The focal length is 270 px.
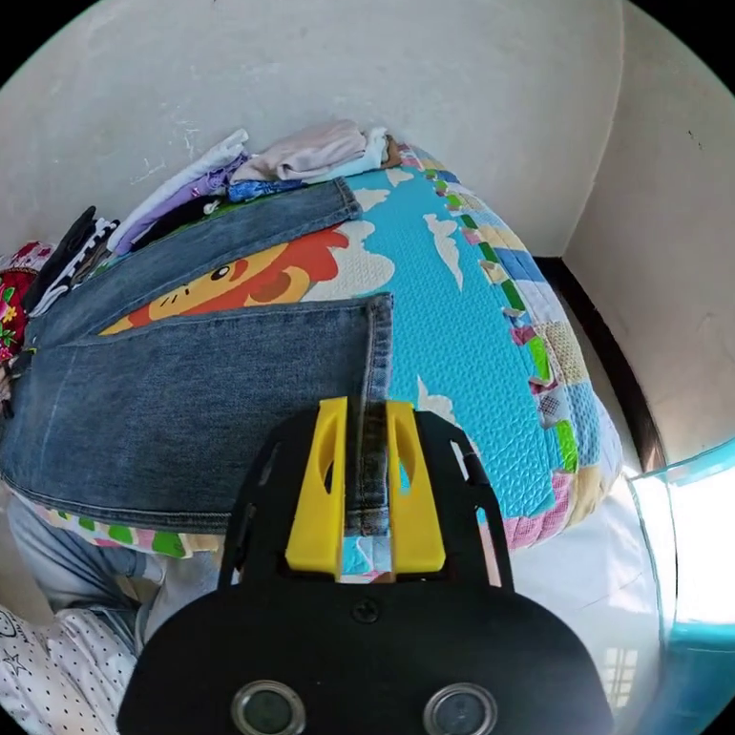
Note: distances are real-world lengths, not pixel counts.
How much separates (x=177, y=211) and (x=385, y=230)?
0.579 metres

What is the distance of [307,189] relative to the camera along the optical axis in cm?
50.9

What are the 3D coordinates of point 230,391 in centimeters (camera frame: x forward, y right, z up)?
(23.6, -13.1, -2.1)

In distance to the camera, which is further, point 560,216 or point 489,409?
point 560,216

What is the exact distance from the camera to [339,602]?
0.040 metres

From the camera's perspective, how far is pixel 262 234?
0.401 metres

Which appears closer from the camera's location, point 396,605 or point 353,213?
point 396,605

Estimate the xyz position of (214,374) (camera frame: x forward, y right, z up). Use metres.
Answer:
(0.251, -0.158, -0.004)

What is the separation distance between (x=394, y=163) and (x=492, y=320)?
1.748 feet

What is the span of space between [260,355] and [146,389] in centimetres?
16.2

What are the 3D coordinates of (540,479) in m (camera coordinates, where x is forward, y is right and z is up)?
(0.176, 0.140, -0.085)

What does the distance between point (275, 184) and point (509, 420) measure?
671 mm

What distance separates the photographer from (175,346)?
285mm

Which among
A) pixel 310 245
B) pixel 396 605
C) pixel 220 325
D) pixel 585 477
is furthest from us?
pixel 310 245

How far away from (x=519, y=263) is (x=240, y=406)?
0.397m

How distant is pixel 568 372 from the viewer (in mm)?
225

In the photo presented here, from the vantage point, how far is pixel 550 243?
112.0cm

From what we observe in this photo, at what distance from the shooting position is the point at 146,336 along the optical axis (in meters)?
0.308

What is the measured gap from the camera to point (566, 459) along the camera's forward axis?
0.178 metres

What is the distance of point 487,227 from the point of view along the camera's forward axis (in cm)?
40.2

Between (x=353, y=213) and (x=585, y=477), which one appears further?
(x=353, y=213)

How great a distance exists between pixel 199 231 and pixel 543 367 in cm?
65.3

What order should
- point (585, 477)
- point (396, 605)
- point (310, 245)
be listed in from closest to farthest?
point (396, 605) < point (585, 477) < point (310, 245)
